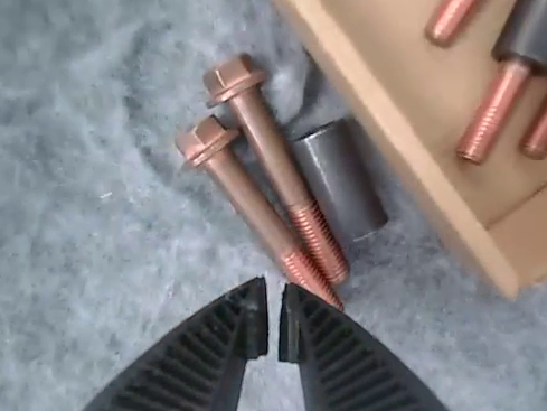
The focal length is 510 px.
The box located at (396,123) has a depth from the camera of 12.0 cm.
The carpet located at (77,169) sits 16.2 cm from the camera.
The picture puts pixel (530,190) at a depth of 16.5 cm.
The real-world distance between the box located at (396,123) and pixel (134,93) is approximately 8.3 cm.
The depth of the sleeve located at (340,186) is 15.2 cm.
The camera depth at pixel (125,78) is 15.7 cm.
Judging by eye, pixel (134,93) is 15.8 cm from the camera.
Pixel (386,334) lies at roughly 17.5 cm from the camera.
